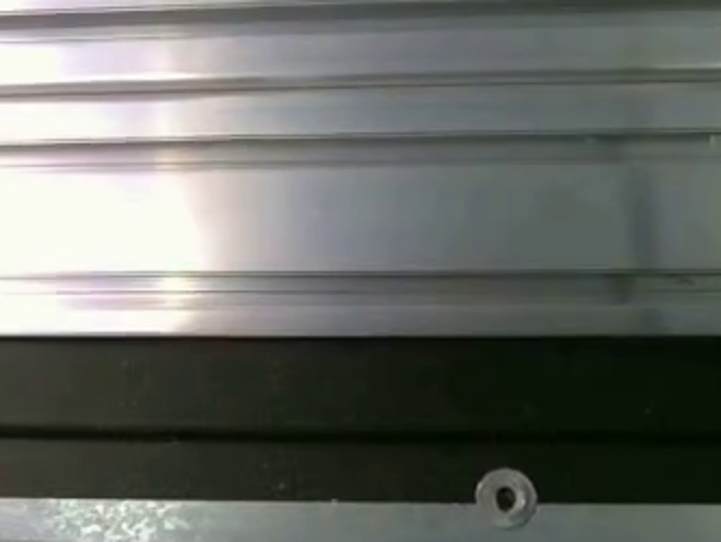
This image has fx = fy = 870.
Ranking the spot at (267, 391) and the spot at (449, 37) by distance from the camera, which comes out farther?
The spot at (449, 37) is the more distant one.
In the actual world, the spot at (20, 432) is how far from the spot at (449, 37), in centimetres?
Somewhere around 20.3 centimetres.
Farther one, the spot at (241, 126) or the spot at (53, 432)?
The spot at (241, 126) is the more distant one.
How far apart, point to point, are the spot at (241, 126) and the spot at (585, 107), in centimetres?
Estimated: 10.3 centimetres.
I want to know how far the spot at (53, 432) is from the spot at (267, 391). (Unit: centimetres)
About 1.9 centimetres, straight-line.
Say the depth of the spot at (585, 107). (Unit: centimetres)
Around 25.1 centimetres.
